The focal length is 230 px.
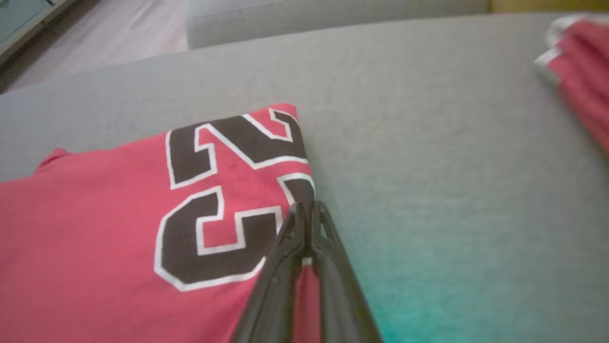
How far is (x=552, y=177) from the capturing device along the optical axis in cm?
11.9

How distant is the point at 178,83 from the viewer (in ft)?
0.770

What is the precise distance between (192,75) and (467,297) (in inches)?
11.17

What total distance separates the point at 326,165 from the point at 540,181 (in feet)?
0.374

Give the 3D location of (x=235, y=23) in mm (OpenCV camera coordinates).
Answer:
(-124, -296, 409)

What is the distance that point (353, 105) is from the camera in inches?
6.65

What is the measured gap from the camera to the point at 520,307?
0.094 metres

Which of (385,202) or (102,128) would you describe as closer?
(385,202)

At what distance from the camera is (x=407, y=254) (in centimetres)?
11.2

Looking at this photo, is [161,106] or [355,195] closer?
[355,195]

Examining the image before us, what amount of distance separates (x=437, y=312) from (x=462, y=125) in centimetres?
11.2

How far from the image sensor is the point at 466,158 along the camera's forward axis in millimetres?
132

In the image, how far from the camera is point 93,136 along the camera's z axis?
21.2cm

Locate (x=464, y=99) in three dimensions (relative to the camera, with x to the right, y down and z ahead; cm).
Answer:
(10.8, -6.1, 15.6)

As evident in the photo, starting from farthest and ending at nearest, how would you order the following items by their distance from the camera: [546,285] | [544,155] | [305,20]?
1. [305,20]
2. [544,155]
3. [546,285]

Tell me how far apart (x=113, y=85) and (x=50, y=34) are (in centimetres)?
261.6

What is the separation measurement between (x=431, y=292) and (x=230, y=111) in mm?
181

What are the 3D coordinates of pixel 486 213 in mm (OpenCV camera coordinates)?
(91, 12, 115)

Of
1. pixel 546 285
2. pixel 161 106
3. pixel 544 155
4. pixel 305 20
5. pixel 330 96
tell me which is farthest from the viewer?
pixel 305 20

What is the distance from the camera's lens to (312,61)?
8.32 inches

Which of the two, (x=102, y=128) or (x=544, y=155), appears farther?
(x=102, y=128)

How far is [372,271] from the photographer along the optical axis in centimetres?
11.1

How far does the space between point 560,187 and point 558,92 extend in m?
0.080
